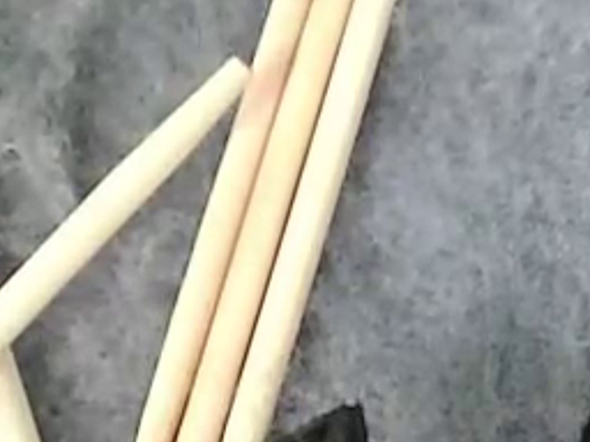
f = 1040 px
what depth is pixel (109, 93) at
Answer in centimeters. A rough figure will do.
16
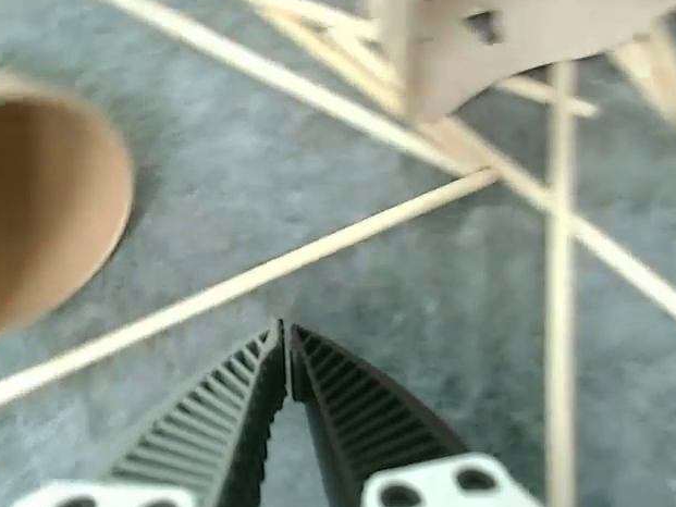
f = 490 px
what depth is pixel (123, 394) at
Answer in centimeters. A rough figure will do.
15
